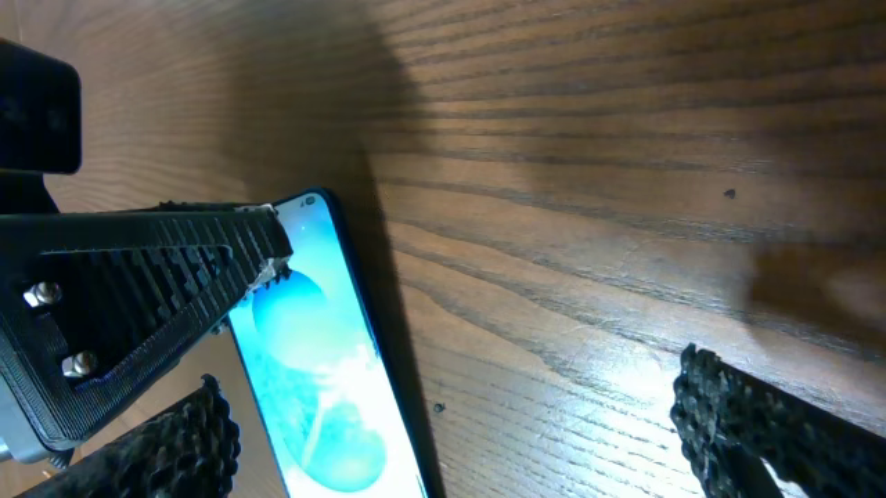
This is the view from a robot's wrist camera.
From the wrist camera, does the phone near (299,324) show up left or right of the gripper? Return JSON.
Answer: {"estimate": "left"}
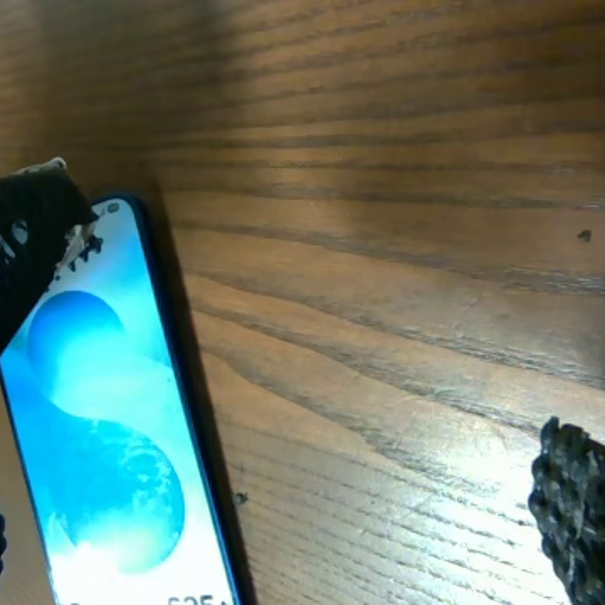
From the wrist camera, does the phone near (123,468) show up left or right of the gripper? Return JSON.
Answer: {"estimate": "left"}
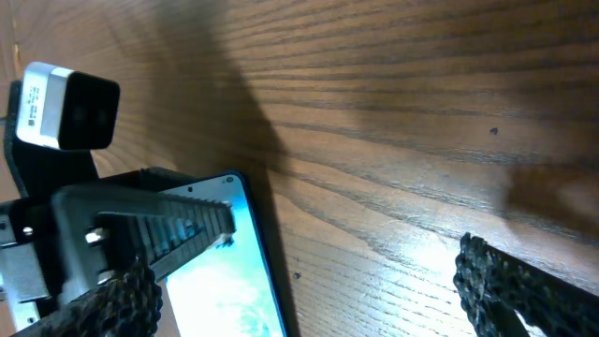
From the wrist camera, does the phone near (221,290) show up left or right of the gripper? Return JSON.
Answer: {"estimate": "left"}
